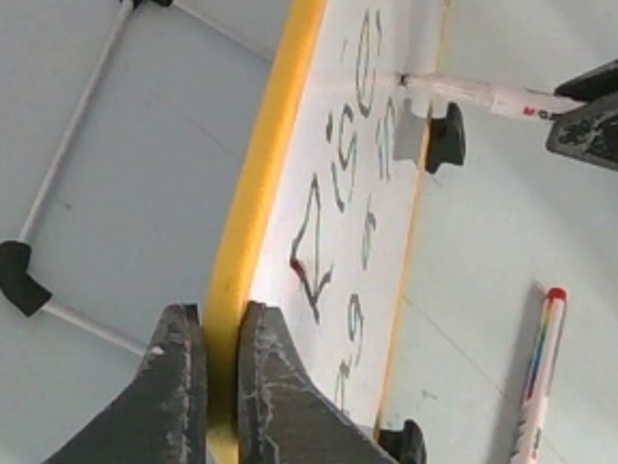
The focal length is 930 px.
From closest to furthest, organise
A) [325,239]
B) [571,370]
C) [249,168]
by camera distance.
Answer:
[249,168] → [325,239] → [571,370]

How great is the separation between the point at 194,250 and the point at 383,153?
0.101m

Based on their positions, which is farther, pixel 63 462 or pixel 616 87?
pixel 616 87

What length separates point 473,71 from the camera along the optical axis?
490 millimetres

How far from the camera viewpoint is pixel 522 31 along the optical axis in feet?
1.738

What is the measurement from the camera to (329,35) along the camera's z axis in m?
0.180

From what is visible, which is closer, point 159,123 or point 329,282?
point 329,282

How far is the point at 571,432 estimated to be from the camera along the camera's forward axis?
434 millimetres

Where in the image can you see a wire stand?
[67, 151]

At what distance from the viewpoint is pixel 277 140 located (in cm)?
15.5

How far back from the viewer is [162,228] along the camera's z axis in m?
0.346

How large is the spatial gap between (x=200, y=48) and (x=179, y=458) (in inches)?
12.58

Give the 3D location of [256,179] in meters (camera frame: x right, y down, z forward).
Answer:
(-0.009, -0.009, 0.151)

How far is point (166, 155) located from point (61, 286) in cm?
7.2

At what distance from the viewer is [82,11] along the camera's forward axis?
0.361 m

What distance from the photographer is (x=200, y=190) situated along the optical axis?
1.188 feet

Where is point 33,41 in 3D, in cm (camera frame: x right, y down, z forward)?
(-10.5, -7.2, 34.3)

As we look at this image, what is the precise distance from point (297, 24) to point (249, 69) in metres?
0.233
